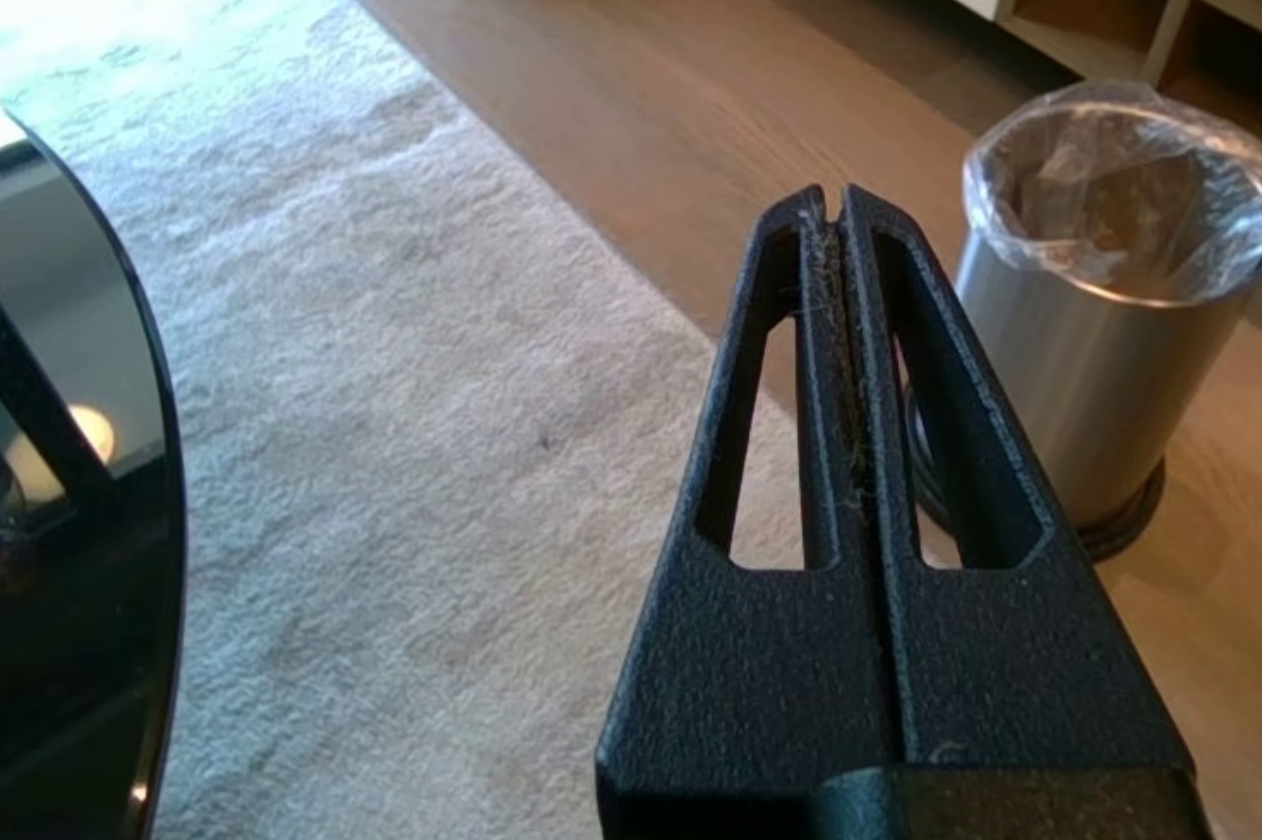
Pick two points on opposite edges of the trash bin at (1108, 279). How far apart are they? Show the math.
Real span ≈ 20.7 cm
Opposite edges: (965, 163), (1210, 361)
Apparent span = √((1210 − 965)² + (361 − 163)²) = 315 px
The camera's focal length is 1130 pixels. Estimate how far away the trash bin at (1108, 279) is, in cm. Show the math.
Depth = focal length × real span ÷ apparent span = 1130 × 20.7 ÷ 315 = 74.3 cm
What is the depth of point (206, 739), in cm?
78.1
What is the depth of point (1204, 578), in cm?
89.6
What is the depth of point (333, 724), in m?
0.79
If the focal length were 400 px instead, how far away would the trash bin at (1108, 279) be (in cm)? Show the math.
Depth = focal length × real span ÷ apparent span = 400 × 20.7 ÷ 315 = 26.3 cm
